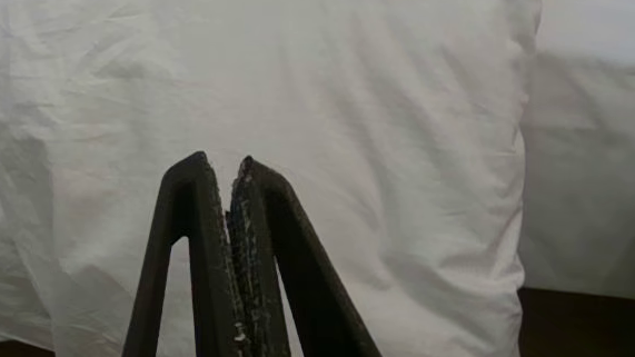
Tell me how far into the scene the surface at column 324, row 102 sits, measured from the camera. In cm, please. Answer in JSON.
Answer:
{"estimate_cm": 45}
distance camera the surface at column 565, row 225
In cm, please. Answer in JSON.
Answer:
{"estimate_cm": 62}
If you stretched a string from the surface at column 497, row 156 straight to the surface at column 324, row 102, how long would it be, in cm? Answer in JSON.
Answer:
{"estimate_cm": 11}
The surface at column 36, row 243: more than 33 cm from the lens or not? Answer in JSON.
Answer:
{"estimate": true}
